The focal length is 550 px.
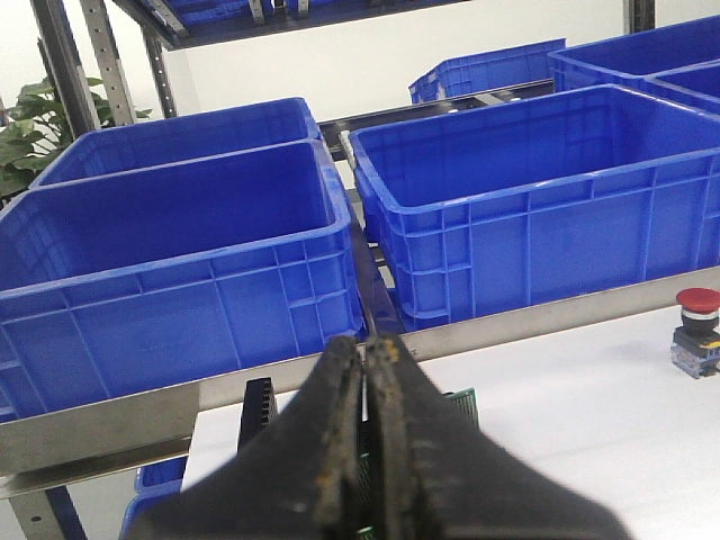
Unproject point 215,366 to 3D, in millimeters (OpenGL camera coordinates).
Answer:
(-158, -131, -600)

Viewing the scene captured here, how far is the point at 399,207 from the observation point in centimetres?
56.5

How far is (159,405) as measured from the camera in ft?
1.948

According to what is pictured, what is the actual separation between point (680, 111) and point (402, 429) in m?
0.789

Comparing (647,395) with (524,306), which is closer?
(647,395)

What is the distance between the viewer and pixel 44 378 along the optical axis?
569mm

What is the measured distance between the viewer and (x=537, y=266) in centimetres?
61.5

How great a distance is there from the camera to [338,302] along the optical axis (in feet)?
1.930

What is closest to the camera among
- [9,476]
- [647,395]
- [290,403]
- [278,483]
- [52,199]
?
[278,483]

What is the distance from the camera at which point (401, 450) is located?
7.8 centimetres

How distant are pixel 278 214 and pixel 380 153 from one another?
0.183m

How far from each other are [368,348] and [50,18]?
129.5 centimetres

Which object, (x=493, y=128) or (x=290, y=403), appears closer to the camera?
(x=290, y=403)

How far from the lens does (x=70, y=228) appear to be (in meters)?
0.812

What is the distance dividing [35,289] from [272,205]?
0.376 meters

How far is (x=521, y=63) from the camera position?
6.105 ft

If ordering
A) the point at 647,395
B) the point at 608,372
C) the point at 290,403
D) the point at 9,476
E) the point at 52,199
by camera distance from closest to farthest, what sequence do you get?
the point at 290,403 → the point at 647,395 → the point at 608,372 → the point at 9,476 → the point at 52,199

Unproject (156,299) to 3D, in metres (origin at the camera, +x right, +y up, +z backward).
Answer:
(-0.202, -0.054, -0.548)

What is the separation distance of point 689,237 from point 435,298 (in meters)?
0.298

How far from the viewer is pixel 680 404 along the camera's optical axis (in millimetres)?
489

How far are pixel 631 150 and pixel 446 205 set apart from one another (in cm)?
44.5

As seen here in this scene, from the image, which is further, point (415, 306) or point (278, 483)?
point (415, 306)

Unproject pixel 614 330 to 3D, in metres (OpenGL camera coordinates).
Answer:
(0.282, -0.095, -0.617)
